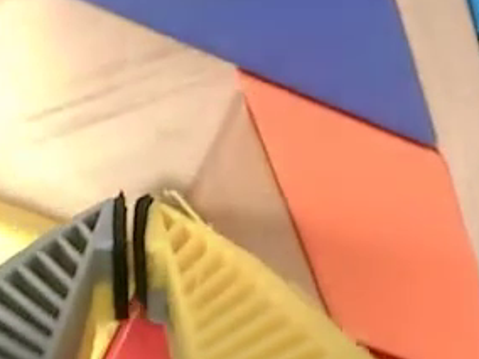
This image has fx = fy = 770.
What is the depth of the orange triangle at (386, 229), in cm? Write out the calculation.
Real span ~ 2.6 cm
Edge pixels: (309, 260), (458, 201)
Apparent span = sqrt((458 - 309)**2 + (260 - 201)**2) = 160 px
Distance = focal length * real span / apparent span = 770 * 2.6 / 160 = 12.5 cm
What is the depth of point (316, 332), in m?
0.095
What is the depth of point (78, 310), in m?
0.102
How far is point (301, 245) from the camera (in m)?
0.128
